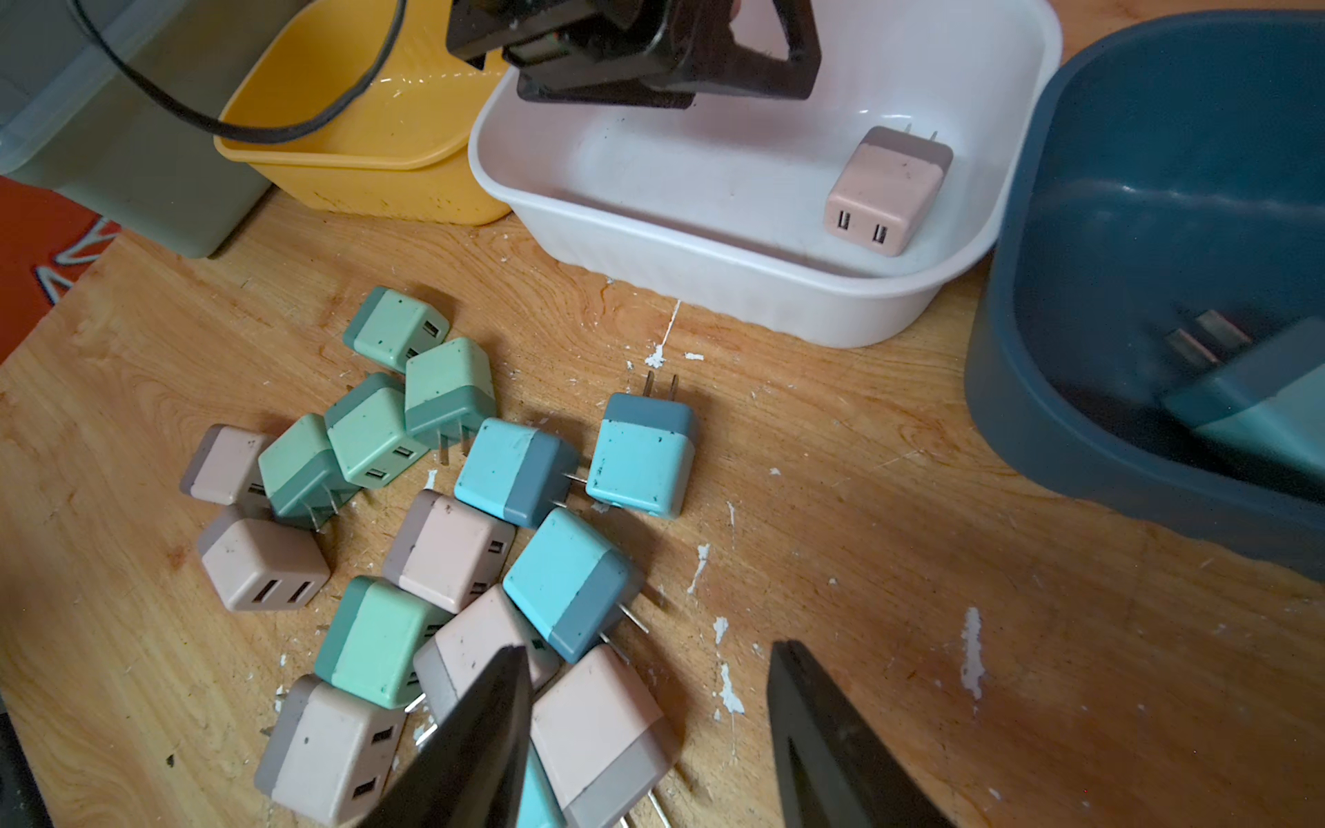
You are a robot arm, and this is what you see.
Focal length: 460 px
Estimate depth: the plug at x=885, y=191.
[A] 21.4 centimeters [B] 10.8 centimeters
[A]
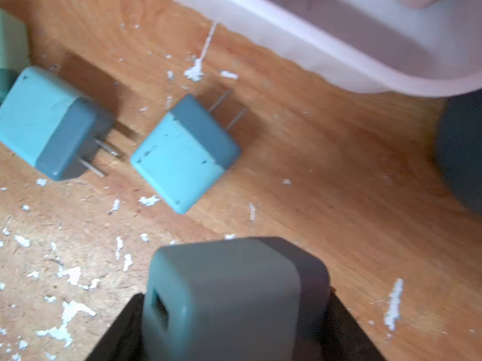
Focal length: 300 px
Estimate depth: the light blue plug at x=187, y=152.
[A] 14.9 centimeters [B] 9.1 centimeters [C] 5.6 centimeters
[A]
